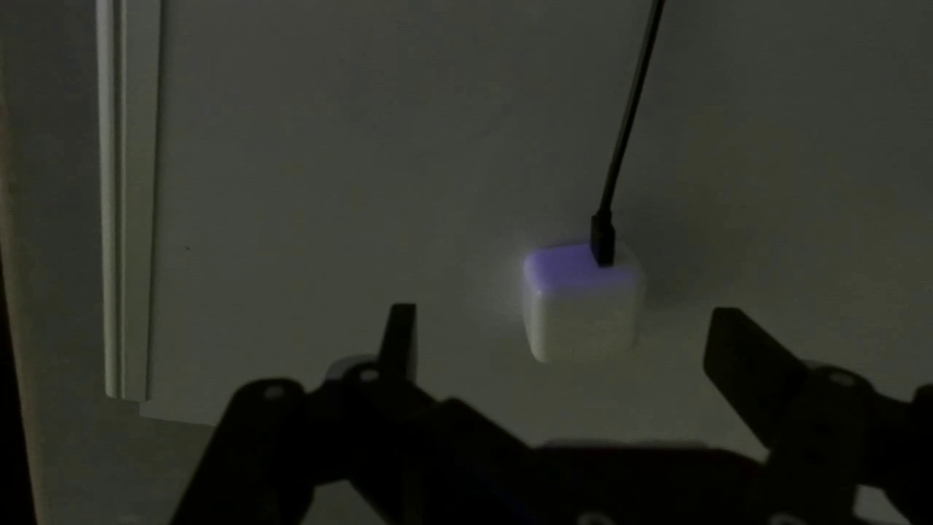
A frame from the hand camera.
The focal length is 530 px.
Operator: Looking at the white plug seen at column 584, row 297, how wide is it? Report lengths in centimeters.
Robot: 4.8
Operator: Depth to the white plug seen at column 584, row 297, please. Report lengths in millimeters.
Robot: 210
